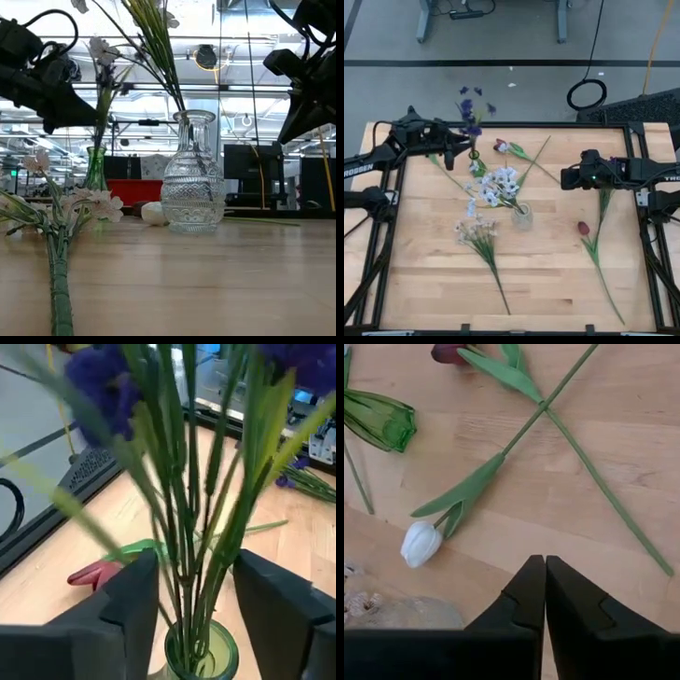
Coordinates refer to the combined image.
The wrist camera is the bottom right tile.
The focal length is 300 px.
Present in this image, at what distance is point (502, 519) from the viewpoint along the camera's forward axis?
0.277 metres

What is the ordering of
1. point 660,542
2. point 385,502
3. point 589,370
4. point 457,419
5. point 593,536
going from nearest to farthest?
point 660,542
point 593,536
point 589,370
point 457,419
point 385,502

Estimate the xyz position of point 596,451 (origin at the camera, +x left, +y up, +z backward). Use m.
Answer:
(-0.068, 0.048, -0.240)

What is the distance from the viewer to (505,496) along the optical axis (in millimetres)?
280

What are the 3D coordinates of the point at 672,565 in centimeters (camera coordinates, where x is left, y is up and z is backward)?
(-10.7, -3.6, -19.8)

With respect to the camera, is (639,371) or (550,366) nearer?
(639,371)

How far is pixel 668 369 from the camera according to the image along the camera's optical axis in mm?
221

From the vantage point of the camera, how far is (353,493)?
1.370 ft

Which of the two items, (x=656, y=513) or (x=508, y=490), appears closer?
(x=656, y=513)

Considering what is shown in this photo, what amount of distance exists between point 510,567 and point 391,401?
9.09 inches

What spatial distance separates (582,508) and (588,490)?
0.015 m

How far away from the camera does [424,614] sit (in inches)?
10.33

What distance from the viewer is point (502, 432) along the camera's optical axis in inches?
11.60

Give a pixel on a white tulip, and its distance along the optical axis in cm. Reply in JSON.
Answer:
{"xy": [420, 543], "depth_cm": 28.9}

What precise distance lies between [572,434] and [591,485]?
4.9 centimetres

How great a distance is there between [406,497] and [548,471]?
0.183m

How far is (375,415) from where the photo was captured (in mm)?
332

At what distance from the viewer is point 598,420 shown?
244mm
